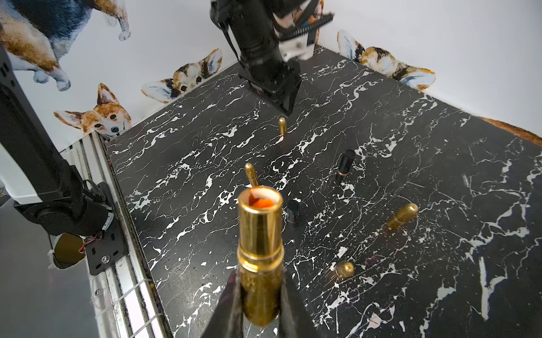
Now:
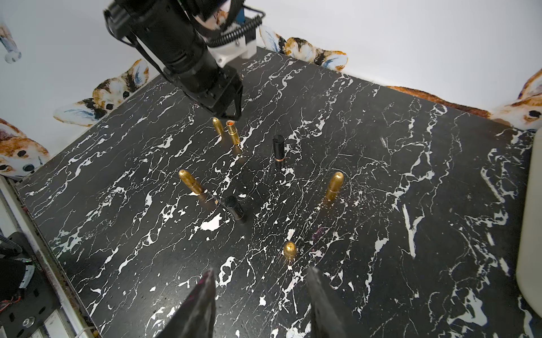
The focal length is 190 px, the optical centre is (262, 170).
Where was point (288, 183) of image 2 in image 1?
[346, 199]
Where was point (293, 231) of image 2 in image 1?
[345, 249]
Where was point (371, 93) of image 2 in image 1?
[458, 122]
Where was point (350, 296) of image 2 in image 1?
[400, 336]
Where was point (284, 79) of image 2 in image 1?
[356, 90]
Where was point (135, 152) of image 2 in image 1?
[202, 135]
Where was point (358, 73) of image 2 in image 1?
[445, 96]
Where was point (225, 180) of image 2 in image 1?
[282, 180]
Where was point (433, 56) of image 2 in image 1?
out of view
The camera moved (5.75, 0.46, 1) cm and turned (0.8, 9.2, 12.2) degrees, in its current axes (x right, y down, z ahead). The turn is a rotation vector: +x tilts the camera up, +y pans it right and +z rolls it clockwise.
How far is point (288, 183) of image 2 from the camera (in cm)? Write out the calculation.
In image 1: (346, 199)
Lens distortion: small
Corrected for the turn = (346, 199) rotated by (-0.8, -9.2, -12.2) degrees = (316, 186)
Shift in x = 316 - 288 = 28 px
Pixels from centre = 316 - 262 = 54 px
Depth = (focal length * move right - pixels from centre * move ahead) / shift = (190 * 5.75 - 54 * 1) / 28 = (1092.5 - 54) / 28 = 1038.5 / 28 = 37.1 cm
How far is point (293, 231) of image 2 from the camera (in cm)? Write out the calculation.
In image 1: (345, 249)
Lens distortion: small, but non-square pixels can throw off triangulation
Estimated depth: about 32.8 cm
